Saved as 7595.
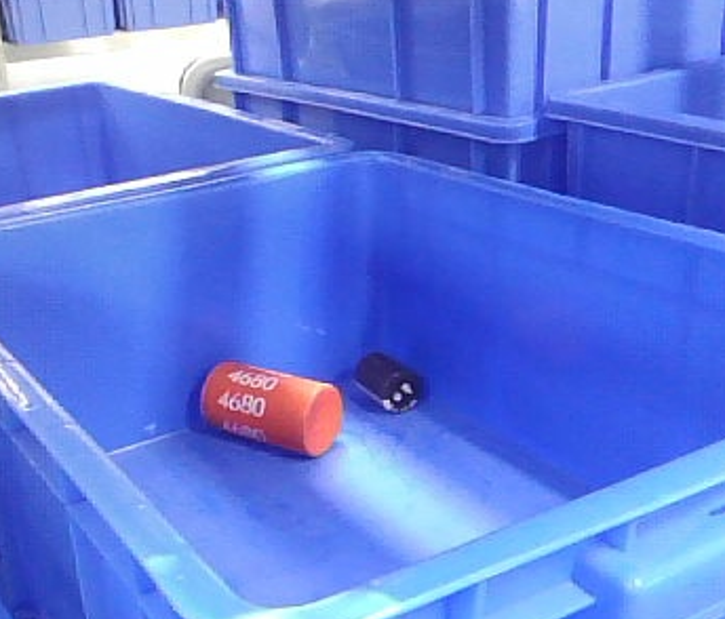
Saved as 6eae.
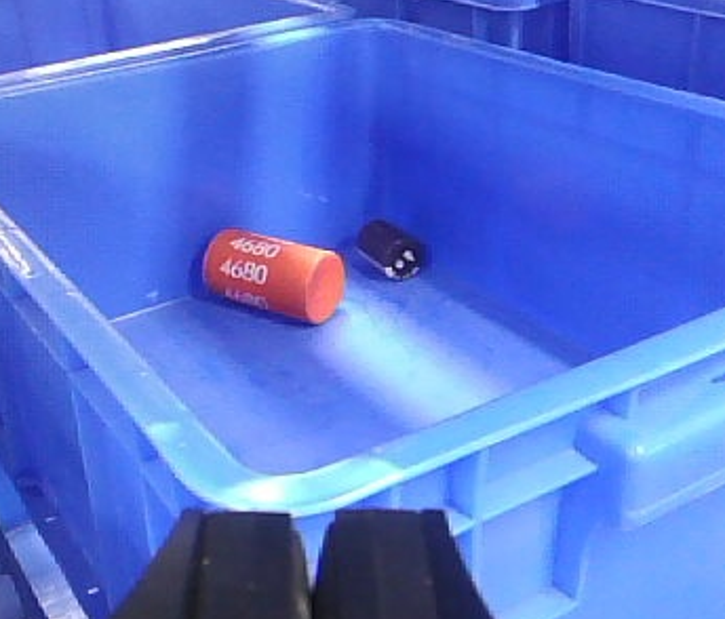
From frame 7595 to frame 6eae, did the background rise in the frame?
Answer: Yes
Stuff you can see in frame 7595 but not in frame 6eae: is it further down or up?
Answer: Up
